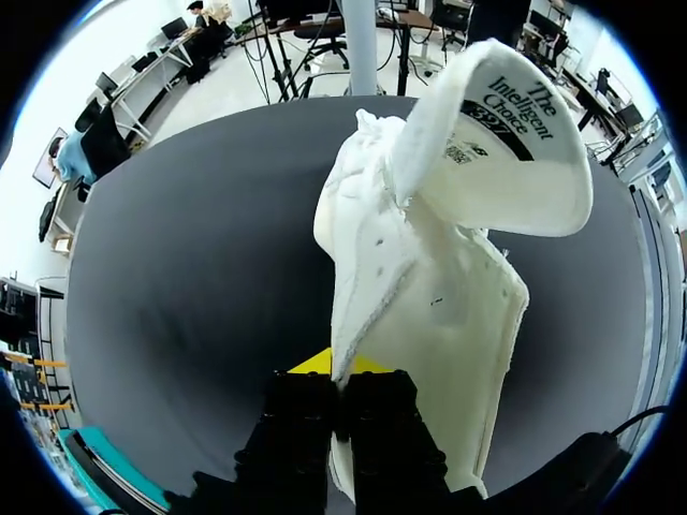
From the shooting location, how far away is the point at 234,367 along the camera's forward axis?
0.187 meters

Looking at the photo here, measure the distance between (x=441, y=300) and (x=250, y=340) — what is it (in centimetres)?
17.0

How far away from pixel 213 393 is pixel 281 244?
6.92 inches

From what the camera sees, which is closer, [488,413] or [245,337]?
[488,413]

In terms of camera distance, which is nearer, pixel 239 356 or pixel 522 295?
pixel 522 295

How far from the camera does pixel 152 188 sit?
26.9 cm

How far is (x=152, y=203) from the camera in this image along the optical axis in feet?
0.849

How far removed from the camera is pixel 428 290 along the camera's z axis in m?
0.156

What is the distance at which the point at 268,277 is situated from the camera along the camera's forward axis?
206 millimetres

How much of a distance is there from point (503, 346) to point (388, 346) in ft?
0.315

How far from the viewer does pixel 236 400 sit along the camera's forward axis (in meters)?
0.178

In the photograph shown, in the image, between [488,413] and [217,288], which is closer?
[488,413]

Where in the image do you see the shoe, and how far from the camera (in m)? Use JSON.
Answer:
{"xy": [429, 311], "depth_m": 0.154}

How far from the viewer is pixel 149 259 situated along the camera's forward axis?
23.2 cm

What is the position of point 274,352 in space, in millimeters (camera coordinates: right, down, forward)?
(-61, 81, 187)

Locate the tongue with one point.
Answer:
(505, 161)

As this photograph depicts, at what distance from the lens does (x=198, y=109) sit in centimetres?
158.0

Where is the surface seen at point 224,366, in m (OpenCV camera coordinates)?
(-0.116, 0.103, 0.188)

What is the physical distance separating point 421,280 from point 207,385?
23.2 cm
